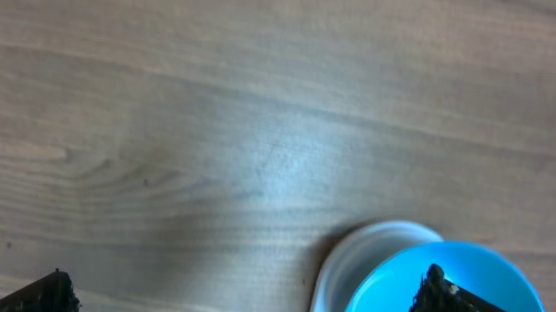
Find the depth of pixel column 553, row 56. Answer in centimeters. It's 41.4 centimeters away.
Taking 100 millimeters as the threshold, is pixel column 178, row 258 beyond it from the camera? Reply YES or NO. YES
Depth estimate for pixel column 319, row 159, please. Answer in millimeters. That's 360 millimeters.
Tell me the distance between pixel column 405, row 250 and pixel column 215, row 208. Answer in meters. That's roughly 0.170 meters.
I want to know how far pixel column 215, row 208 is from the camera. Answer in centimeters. Estimated at 33.9 centimeters.
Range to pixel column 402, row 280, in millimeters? About 325 millimeters from the camera.
